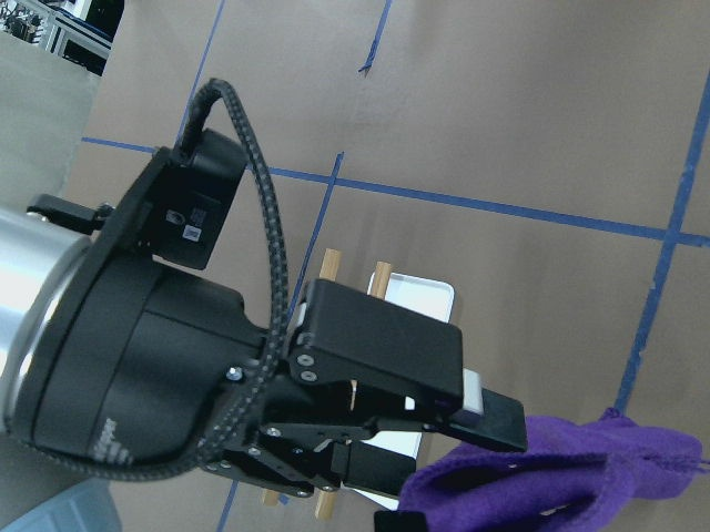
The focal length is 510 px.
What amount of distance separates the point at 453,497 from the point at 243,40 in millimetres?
874

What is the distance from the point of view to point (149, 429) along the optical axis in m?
0.169

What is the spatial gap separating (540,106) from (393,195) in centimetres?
19.1

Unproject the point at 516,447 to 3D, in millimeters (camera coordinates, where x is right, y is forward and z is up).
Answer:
(59, 190, -68)

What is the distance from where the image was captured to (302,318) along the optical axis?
0.173 meters

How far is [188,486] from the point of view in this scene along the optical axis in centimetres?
73.8

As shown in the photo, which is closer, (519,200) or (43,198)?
(43,198)

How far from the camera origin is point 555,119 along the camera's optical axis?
1.721ft

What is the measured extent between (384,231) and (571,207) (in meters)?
0.217

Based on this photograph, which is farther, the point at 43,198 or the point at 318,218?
the point at 318,218

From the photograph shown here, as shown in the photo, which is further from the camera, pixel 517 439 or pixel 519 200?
pixel 519 200

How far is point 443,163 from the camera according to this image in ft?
1.947

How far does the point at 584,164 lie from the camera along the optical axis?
1.631 feet

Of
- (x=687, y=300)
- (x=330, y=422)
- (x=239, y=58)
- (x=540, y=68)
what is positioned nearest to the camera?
(x=330, y=422)

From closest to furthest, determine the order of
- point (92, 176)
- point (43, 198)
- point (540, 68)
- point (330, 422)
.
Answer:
point (330, 422)
point (43, 198)
point (540, 68)
point (92, 176)

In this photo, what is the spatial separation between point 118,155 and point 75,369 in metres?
1.037

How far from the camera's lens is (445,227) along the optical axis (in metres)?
0.575

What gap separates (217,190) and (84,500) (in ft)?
0.516

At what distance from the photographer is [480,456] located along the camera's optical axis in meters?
0.195

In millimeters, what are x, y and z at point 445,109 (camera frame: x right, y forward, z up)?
(105, 608, 184)

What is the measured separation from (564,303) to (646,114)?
190 mm

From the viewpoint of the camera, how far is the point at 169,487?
75.9cm

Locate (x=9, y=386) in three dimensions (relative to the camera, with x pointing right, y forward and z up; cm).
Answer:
(-10.8, 16.0, -3.8)
